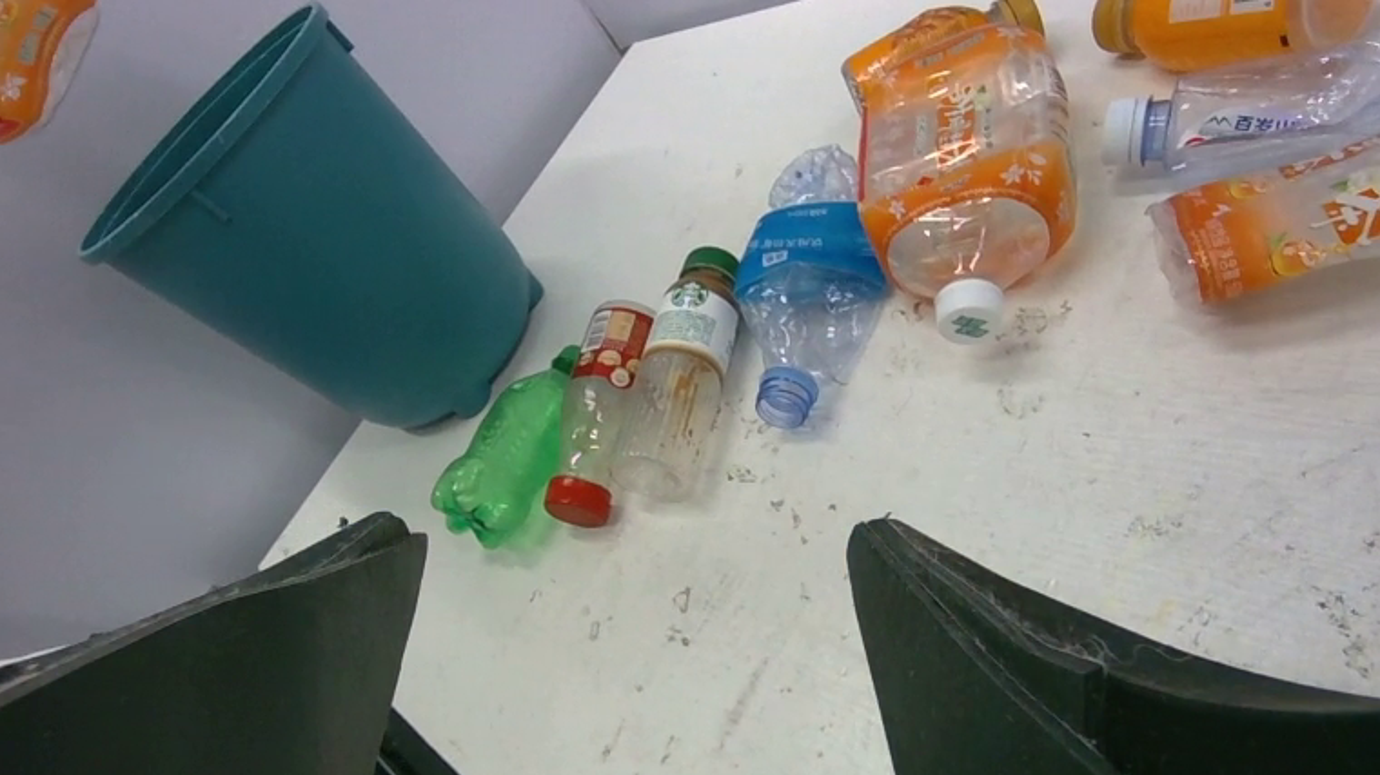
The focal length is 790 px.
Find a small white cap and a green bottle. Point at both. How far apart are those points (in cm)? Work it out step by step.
Small white cap: at (972, 298), depth ≈ 36.4 cm
Green bottle: at (485, 498), depth ≈ 49.5 cm
Gap in the image plane ≈ 27.2 cm
Depth gap = 49.5 - 36.4 = 13.1 cm
Distance = sqrt(gap in the image plane^2 + depth gap^2) = sqrt(27.2^2 + 13.1^2) = 30.2 cm
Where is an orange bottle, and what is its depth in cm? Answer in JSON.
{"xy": [1195, 35], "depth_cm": 39.0}
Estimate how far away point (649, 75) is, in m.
0.84
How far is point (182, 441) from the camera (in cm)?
70.7
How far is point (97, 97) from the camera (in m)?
0.62
